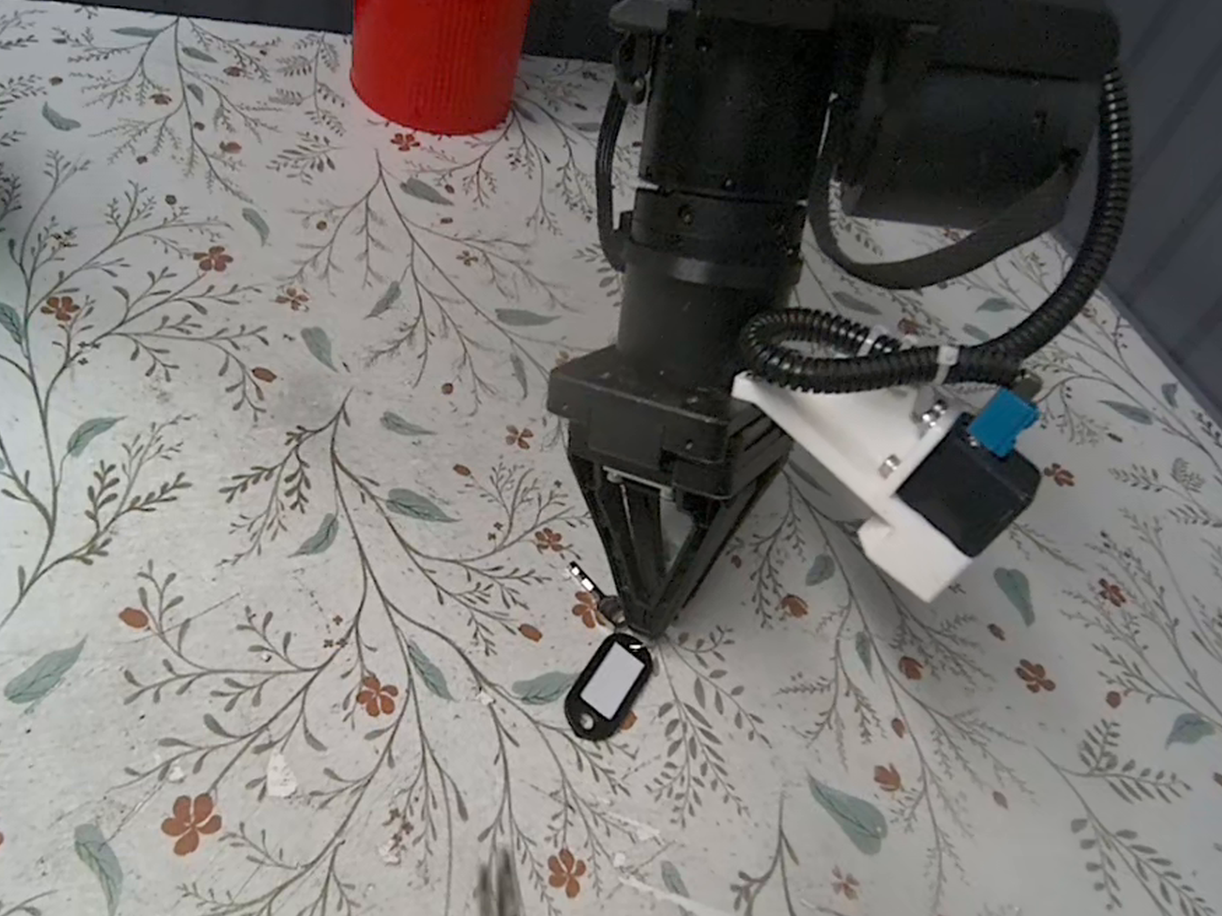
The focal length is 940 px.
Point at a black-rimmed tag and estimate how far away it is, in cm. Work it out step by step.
Position in the image: (606, 690)
Opposite edges: (578, 735), (637, 638)
Apparent size = √((637 − 578)² + (735 − 638)²) = 114 px
Physical size ≈ 4.6 cm
Distance from the camera = focal length × physical size ÷ apparent size = 940 × 4.6 ÷ 114 = 37.9 cm
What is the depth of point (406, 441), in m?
0.42
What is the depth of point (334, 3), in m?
0.67
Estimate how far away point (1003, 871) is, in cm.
34.9
